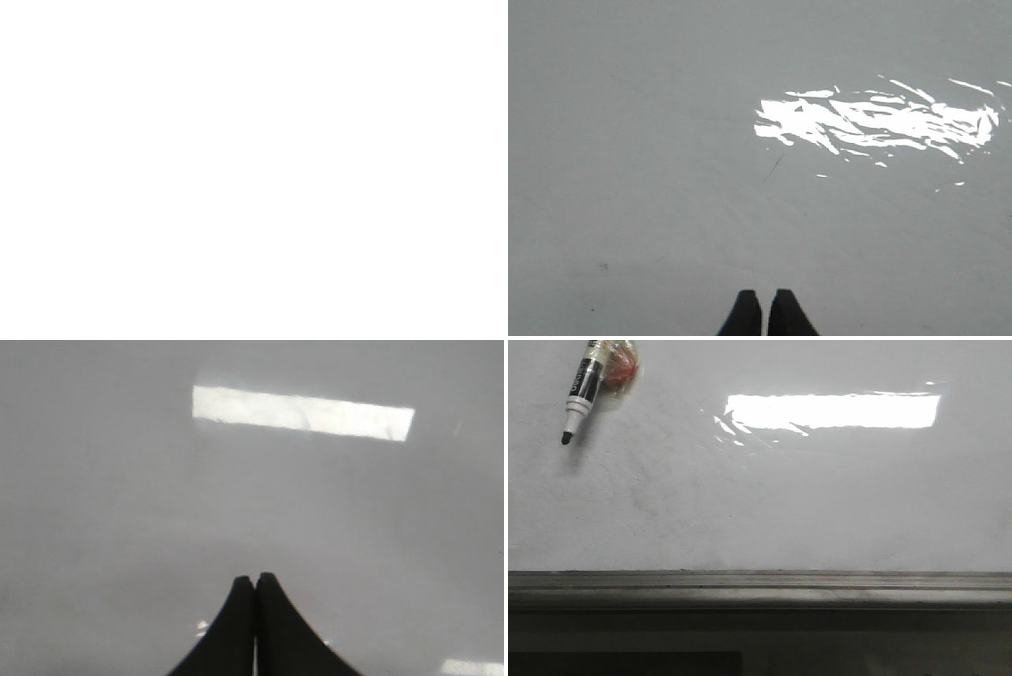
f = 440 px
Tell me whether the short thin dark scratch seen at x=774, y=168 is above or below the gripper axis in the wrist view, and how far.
0.4 in up
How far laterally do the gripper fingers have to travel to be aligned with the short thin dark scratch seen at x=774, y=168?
0.2 in to the right
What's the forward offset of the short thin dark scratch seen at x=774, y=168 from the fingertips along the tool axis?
4.3 in
